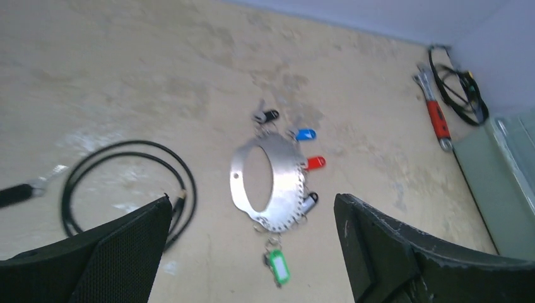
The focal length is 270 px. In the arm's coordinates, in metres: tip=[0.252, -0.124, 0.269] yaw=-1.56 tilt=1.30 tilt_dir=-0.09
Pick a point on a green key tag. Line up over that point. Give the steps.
Green key tag: at (277, 261)
Spot straight below the gripper: (203, 248)
Gap right in the picture: about 0.108 m
Gap up in the picture: about -0.015 m
Picture right, in the arm's axes = (cos(yaw), sin(yaw)) = (cos(-1.56), sin(-1.56)) = (0.011, -1.000)
Picture up, in the arm's axes = (-sin(yaw), cos(yaw)) = (1.000, 0.011)
Move = gap right * picture right + gap up * picture up = 0.108 * (0.011, -1.000) + (-0.015) * (1.000, 0.011) = (-0.014, -0.108) m
Goal = tip + move = (0.252, -0.124) + (-0.014, -0.108) = (0.238, -0.232) m
Length of the move = sqrt((-0.014)^2 + (-0.108)^2) = 0.109 m
Lined up already (within 0.02 m)? 0.109 >= 0.02, so no
